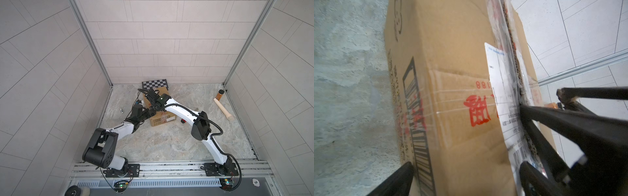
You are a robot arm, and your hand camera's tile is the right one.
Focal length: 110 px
How would the gripper need to translate, in its own coordinates, for its tips to touch the white shipping label @ (499, 94), in cm? 2.9 centimeters to the right, 5.4 centimeters up and 2.1 centimeters forward
